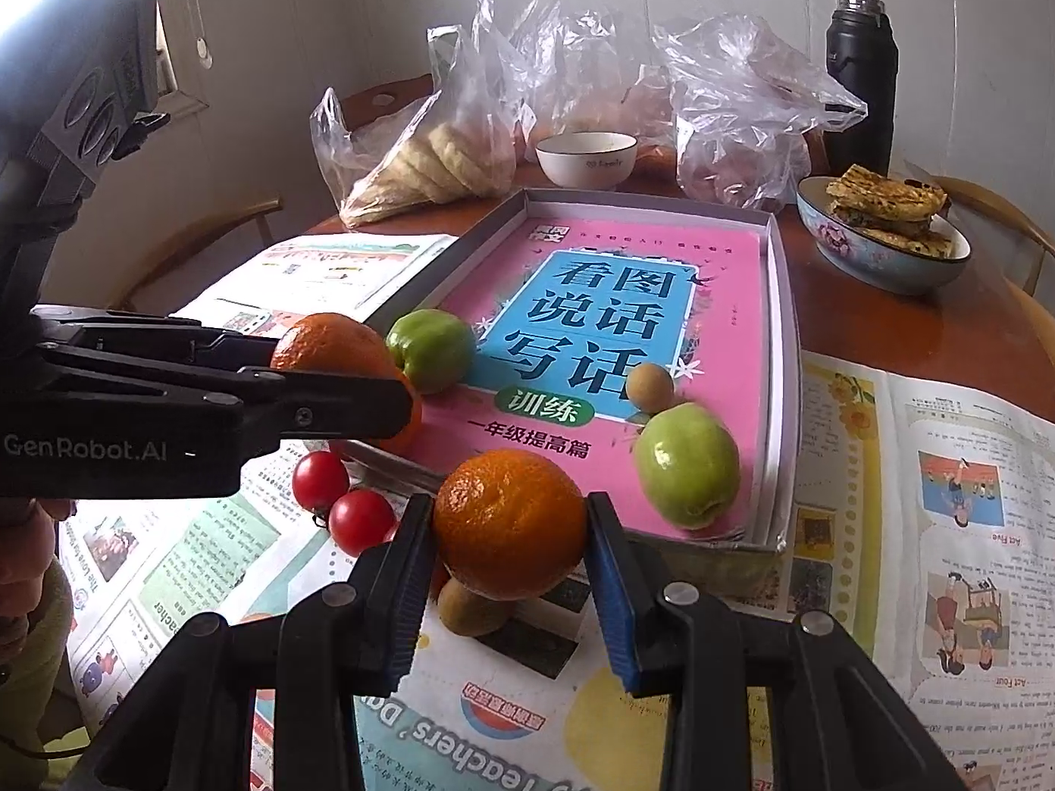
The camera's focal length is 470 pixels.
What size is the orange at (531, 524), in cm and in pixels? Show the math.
Real span: about 3.6 cm
Opposite edges: (432, 524), (586, 524)
Span in the image = 586 - 432 = 154 px
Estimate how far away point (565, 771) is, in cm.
11.3
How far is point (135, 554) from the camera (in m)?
0.19
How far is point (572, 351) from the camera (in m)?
0.26
